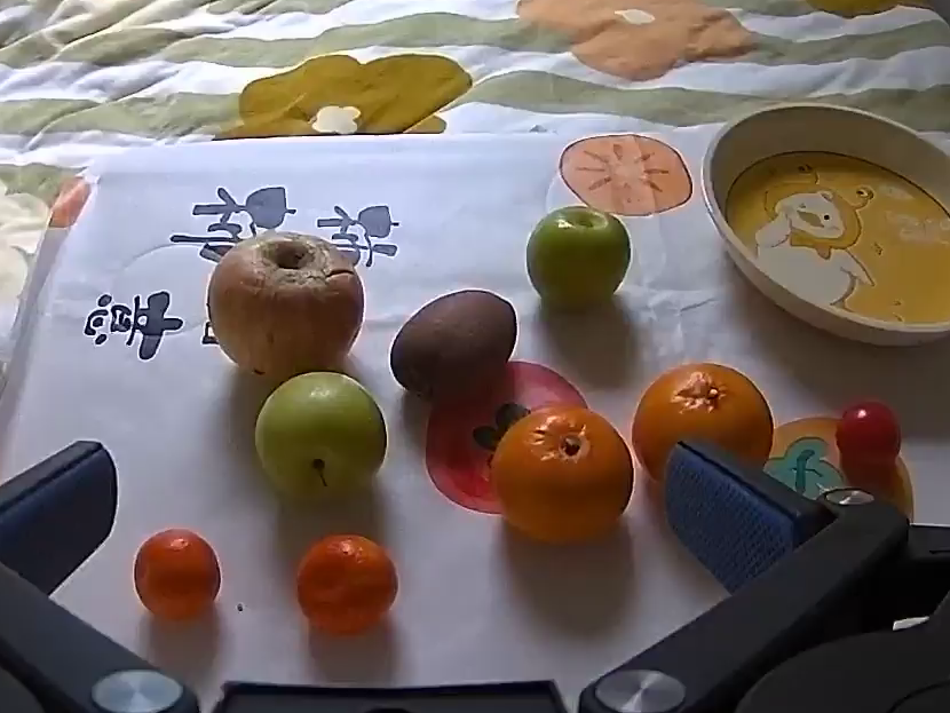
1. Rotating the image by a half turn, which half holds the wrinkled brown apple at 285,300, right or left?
right
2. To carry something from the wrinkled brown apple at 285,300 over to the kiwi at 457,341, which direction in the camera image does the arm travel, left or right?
right
